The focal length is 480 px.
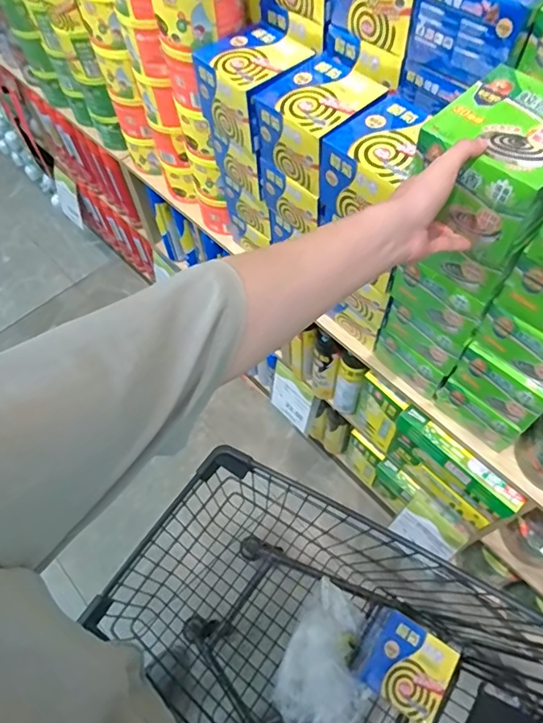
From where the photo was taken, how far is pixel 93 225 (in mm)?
2061

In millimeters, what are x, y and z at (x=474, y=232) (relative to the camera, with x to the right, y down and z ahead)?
(221, -140, 526)

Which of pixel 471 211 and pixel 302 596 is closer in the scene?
pixel 471 211

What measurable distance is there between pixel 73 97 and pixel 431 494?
1385 mm

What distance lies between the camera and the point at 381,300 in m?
0.786

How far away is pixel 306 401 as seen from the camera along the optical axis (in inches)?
52.96

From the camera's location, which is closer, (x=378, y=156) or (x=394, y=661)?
(x=378, y=156)

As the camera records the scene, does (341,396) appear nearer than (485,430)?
No

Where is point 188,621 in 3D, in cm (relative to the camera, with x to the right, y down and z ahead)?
(-16.8, 52.3, 97.4)

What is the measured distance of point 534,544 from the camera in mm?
1004

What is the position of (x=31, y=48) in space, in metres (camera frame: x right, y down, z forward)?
(-0.648, -0.844, 1.305)

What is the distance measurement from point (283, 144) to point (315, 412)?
801mm

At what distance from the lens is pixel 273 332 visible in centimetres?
37.8

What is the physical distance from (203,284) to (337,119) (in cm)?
43.8

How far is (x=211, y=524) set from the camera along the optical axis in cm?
103.8

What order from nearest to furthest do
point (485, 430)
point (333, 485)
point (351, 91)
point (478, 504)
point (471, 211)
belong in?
point (471, 211) < point (351, 91) < point (485, 430) < point (478, 504) < point (333, 485)

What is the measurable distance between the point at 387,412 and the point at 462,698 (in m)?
0.536

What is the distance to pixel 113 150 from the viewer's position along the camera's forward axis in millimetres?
1314

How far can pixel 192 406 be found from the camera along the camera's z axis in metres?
0.341

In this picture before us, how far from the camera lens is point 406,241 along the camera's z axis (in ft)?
1.417

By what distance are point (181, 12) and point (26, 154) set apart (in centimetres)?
177.4

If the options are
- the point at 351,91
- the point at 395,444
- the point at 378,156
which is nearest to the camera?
the point at 378,156

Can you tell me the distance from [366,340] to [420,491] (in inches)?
18.14
